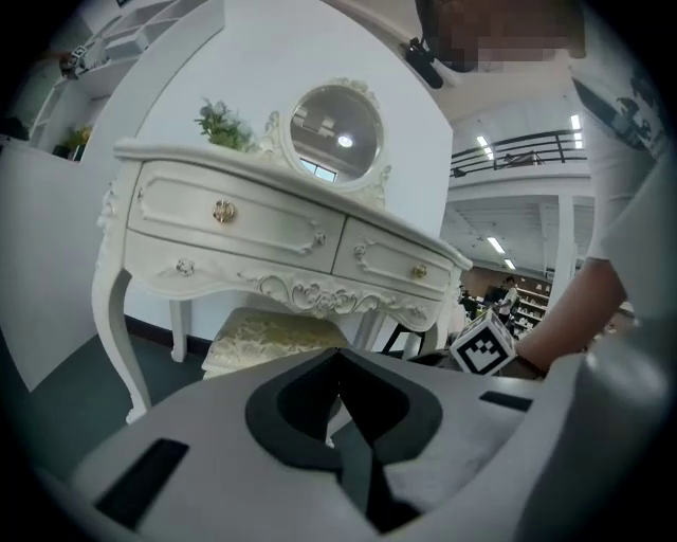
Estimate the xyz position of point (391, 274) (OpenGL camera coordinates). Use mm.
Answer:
(119, -4, -344)

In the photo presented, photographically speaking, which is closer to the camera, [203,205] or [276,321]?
[203,205]

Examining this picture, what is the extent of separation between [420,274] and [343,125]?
2.622 feet

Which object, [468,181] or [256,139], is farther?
[468,181]

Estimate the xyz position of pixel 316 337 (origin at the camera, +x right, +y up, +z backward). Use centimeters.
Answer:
(-5.5, -16.5, -39.1)

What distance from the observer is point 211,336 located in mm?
587

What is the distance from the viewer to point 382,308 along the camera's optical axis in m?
0.36

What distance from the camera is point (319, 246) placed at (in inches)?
11.13

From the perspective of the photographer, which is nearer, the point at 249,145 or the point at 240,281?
the point at 240,281

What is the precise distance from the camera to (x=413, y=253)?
348 mm

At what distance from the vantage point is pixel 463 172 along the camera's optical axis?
2.43 meters

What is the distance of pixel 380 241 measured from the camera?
321 millimetres

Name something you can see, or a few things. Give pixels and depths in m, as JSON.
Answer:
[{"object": "stool", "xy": [278, 332], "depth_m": 0.359}]

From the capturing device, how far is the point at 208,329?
1.904 ft

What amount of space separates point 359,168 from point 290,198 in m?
0.62

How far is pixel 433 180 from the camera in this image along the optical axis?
89.8 centimetres

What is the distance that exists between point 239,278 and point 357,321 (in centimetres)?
75.1

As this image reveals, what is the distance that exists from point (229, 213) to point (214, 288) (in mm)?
120
